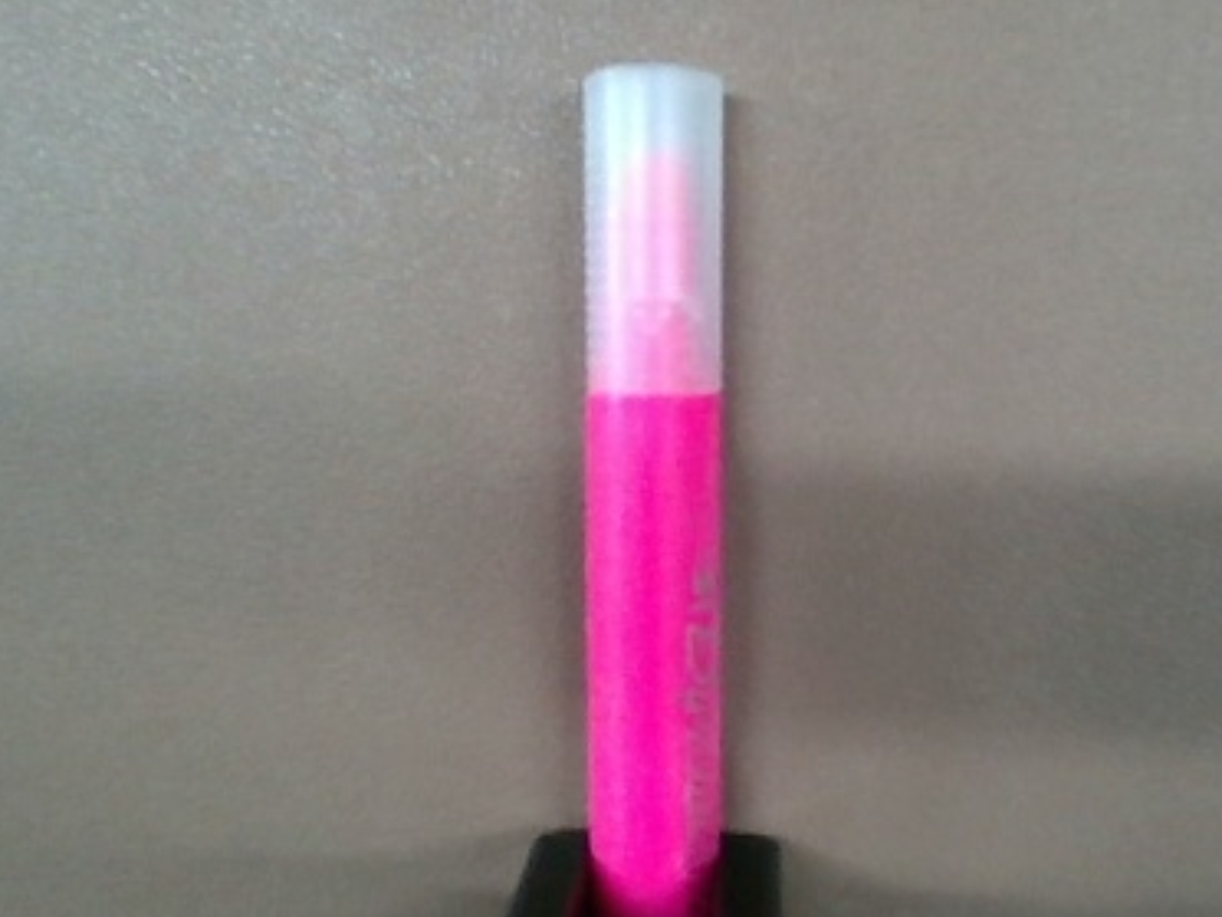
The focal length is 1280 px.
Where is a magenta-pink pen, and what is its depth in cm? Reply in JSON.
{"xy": [655, 116], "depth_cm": 13.4}
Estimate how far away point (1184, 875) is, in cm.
15.6
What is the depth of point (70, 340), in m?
0.151
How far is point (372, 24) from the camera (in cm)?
14.7
